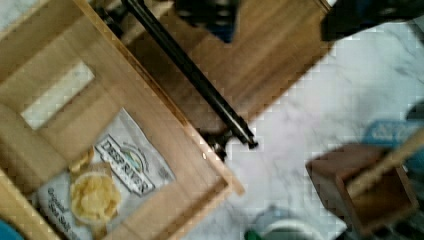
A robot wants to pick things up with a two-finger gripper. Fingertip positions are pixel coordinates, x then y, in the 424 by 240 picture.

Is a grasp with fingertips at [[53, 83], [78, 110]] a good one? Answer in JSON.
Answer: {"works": true}

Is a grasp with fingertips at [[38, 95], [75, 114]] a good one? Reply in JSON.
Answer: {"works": true}

